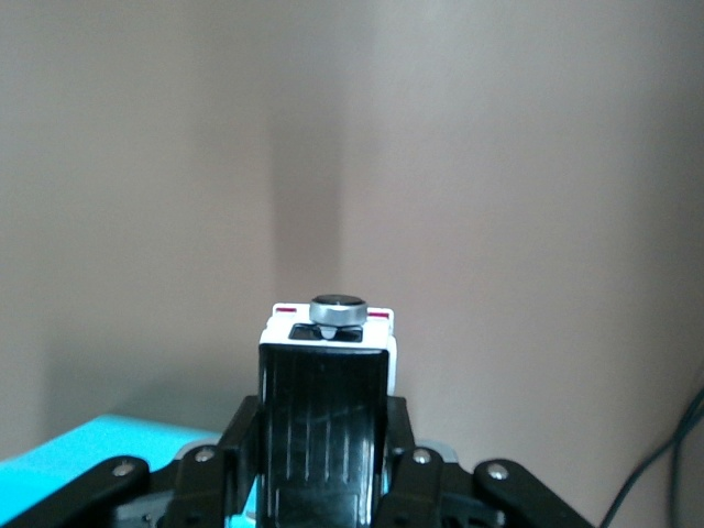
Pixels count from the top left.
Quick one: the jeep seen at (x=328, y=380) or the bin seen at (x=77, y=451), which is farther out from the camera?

the bin

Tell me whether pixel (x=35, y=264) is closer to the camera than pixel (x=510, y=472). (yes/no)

no

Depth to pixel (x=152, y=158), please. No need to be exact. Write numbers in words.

three hundred seventy-six millimetres

